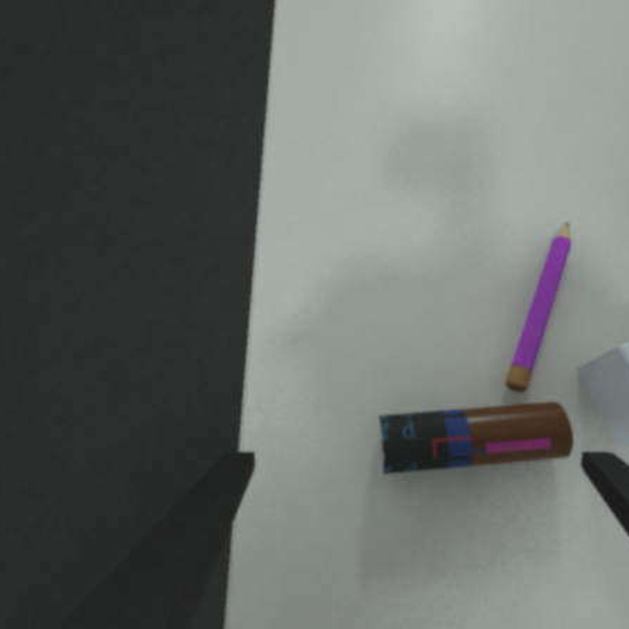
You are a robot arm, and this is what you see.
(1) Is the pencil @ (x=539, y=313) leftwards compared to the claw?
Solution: no
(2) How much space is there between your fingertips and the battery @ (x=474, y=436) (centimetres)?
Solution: 6.2 cm
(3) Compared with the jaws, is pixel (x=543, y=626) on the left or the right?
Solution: right
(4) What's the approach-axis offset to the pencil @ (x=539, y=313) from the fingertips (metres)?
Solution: 0.093 m
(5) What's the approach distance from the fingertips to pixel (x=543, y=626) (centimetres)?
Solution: 3.1 cm
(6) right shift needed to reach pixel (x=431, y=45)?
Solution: yes
